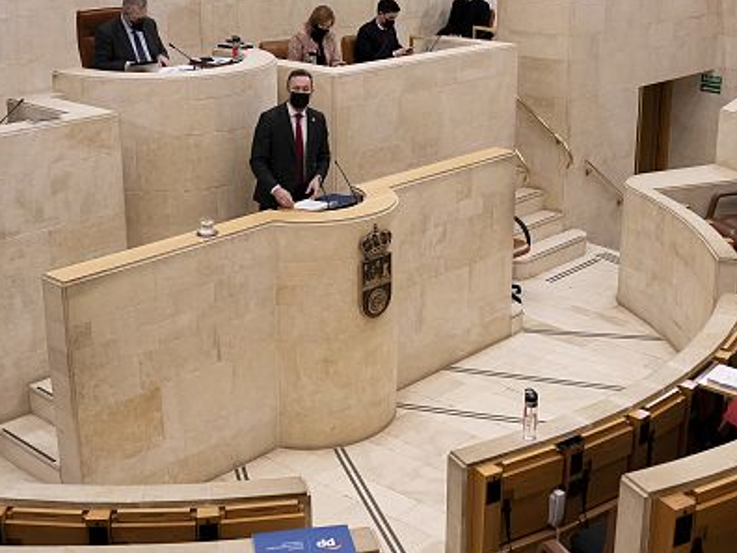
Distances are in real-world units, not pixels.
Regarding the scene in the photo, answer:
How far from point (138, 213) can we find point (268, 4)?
161 inches

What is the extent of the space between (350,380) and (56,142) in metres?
2.44

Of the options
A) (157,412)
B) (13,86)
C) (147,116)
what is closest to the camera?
(157,412)

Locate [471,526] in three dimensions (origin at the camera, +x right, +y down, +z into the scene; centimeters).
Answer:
(45, 109, 521)

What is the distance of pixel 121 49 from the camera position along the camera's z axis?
8.91 meters

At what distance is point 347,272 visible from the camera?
7720mm

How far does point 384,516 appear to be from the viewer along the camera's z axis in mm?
6983

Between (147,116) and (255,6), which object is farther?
(255,6)

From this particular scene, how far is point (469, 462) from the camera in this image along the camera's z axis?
517 cm

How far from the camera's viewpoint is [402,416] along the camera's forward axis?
8.41 meters

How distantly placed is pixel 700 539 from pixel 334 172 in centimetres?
580

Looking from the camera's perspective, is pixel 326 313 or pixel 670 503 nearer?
pixel 670 503

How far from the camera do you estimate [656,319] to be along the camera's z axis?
9.72m

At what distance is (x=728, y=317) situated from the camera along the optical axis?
7.22 m

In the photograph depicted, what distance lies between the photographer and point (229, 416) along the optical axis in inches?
300

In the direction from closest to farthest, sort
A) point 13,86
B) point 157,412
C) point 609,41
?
point 157,412, point 13,86, point 609,41

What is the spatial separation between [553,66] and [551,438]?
7.75 metres

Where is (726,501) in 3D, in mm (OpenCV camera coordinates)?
(1306, 821, 4293)

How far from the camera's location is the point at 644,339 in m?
9.55

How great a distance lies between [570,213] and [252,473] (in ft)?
19.9

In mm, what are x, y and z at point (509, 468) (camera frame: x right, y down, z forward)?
(612, 832, 5168)

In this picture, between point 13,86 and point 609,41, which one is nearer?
point 13,86

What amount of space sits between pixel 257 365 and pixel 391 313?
101cm
